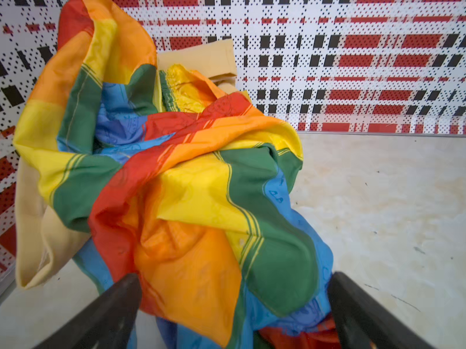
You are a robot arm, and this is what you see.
To center the tan cloth @ (x=48, y=244) on the gripper's axis, what sideways and vertical motion is required? [cm] No need to be exact.
Answer:
11 cm left, then 0 cm up
Moving forward 1.2 cm along where it's aimed, does the hand stay short of the tan cloth @ (x=48, y=244)? Write 1 for yes and 0 for no.
Answer:
1
